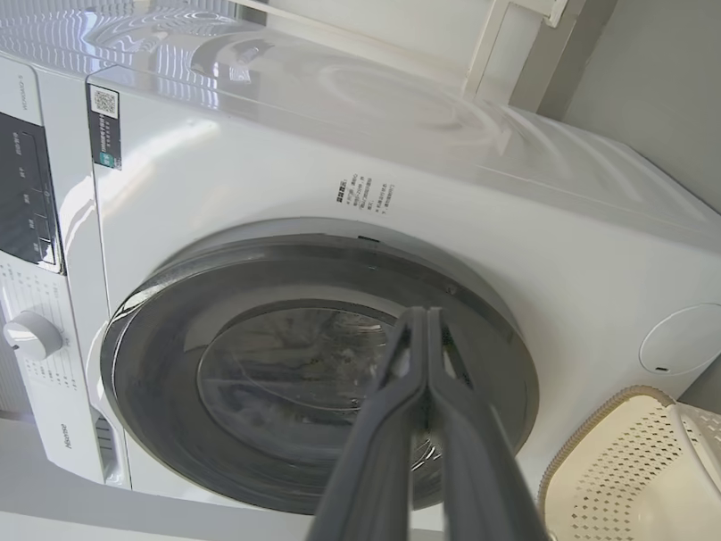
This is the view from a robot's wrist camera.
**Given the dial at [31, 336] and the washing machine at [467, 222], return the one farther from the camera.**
The dial.

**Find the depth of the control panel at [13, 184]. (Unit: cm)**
39.4 centimetres.

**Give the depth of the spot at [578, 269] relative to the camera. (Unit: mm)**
389 millimetres.

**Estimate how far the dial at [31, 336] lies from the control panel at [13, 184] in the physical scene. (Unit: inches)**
6.9 inches.

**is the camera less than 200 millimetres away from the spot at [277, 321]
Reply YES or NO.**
NO.

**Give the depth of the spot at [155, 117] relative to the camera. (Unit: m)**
0.344 metres.

